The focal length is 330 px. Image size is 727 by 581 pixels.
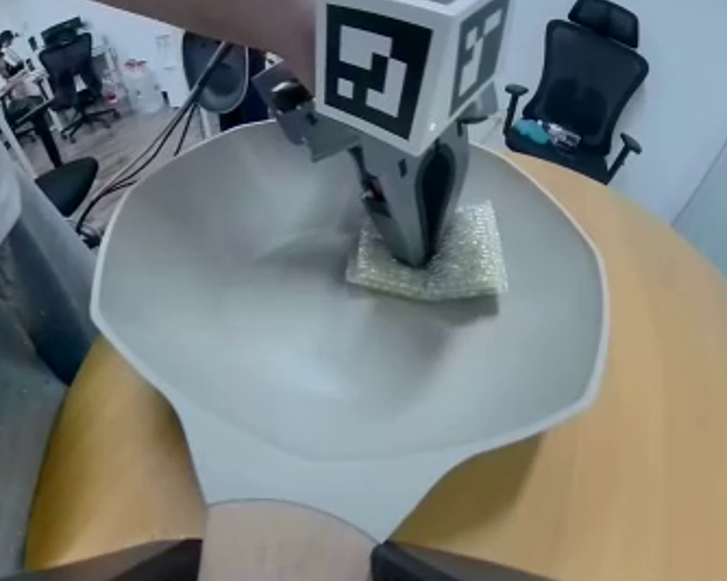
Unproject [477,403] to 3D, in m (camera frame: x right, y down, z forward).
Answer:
(0.073, 0.066, 0.193)

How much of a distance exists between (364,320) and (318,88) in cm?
15.3

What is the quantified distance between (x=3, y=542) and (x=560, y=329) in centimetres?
40.8

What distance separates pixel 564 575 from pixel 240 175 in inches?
15.35

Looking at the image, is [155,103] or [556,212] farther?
[155,103]

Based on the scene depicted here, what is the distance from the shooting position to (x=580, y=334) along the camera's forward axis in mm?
196

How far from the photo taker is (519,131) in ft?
5.747

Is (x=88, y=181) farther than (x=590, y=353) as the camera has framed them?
Yes

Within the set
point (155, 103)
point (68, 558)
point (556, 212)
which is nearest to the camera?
point (68, 558)

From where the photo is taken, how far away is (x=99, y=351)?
0.706 ft

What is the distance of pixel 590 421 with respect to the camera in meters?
0.228

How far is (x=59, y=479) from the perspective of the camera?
0.451 feet

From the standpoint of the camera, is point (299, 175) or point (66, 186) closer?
point (299, 175)

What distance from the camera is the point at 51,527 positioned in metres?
0.113

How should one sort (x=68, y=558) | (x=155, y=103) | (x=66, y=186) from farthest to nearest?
(x=155, y=103) → (x=66, y=186) → (x=68, y=558)

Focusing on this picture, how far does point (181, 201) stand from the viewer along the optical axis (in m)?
0.241

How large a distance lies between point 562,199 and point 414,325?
15.05 inches

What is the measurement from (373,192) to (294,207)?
107 mm

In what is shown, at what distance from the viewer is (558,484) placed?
0.626 ft

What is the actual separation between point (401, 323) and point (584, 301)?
0.127 m

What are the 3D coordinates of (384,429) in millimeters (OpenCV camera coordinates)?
(15, 82, 186)

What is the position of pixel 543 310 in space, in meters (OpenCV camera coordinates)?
(0.128, 0.009, 0.231)

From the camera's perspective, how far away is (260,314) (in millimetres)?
240
